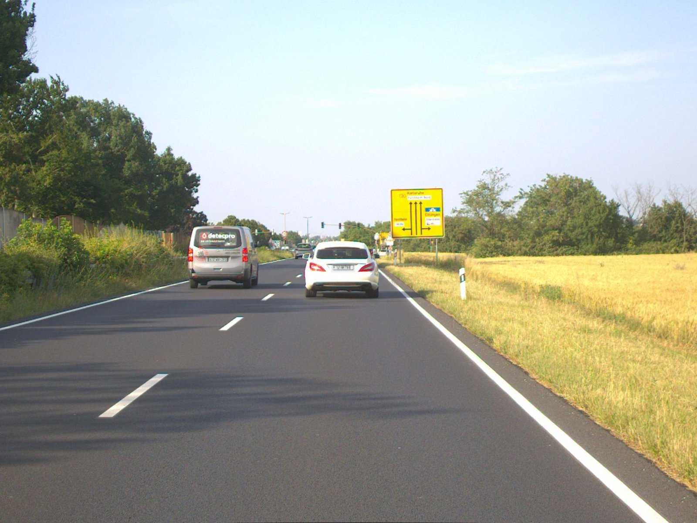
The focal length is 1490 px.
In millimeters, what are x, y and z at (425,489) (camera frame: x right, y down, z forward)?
(478, 1400, 9243)

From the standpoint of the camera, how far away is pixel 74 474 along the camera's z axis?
31.6 feet

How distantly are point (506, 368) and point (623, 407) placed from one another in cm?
464

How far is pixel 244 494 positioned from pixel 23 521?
1.42 metres

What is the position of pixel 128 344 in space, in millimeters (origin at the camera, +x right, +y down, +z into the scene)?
(-3104, 1165, 21068)

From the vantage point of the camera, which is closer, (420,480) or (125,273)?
(420,480)

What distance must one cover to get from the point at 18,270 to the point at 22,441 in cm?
2143

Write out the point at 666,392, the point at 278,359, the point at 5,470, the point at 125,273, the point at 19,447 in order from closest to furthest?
the point at 5,470 → the point at 19,447 → the point at 666,392 → the point at 278,359 → the point at 125,273

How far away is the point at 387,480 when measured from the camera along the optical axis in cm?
949

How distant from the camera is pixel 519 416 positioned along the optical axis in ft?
41.9

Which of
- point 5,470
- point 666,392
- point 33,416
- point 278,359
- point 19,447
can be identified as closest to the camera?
point 5,470

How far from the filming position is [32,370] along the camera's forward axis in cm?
1703

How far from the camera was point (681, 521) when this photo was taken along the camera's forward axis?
8112mm

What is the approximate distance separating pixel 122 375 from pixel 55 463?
634 centimetres

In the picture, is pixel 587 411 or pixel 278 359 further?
pixel 278 359

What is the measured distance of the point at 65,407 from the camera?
1349cm

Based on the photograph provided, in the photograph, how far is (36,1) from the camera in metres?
78.5

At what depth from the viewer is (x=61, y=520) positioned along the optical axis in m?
8.05

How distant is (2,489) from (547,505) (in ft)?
10.8

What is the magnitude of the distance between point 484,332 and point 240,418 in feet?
38.7

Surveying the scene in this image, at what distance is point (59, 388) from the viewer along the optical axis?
15.2 metres

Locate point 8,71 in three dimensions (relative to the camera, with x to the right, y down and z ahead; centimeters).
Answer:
(-1674, -928, 7345)

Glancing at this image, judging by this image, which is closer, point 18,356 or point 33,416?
point 33,416
